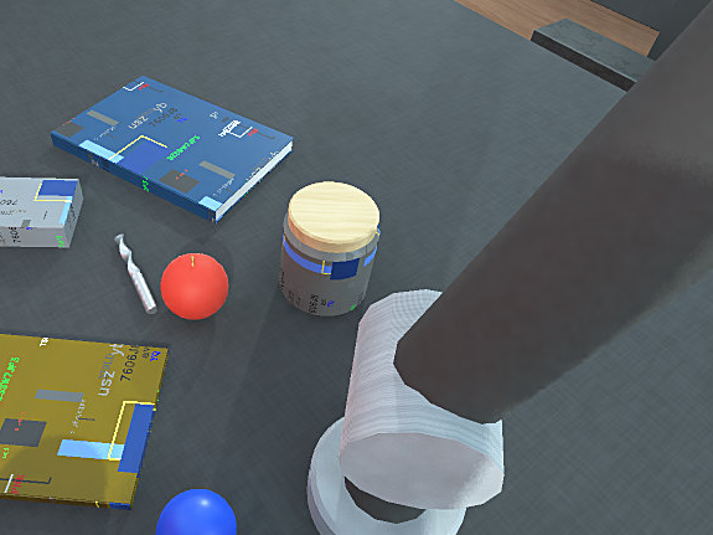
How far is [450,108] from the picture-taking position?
0.85 m

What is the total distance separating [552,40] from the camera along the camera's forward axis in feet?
6.80

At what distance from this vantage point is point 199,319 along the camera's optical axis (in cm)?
54.4

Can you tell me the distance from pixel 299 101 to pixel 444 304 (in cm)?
59.0

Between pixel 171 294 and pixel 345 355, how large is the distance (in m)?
0.16

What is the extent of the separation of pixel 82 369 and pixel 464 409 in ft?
1.10

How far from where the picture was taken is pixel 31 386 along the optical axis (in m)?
0.46

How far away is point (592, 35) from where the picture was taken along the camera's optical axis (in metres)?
2.12

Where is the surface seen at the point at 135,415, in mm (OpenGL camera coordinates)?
(-175, -117, -460)

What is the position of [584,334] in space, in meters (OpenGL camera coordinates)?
(0.090, -0.027, -0.249)

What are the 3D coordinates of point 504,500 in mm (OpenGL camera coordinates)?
(112, -179, -472)

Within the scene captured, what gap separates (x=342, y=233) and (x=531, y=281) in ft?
0.89

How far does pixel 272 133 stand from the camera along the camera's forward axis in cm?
72.7

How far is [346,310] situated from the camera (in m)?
0.57

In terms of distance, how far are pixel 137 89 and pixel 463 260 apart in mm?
466

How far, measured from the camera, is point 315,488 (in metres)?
0.42

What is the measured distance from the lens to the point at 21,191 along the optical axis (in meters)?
0.58
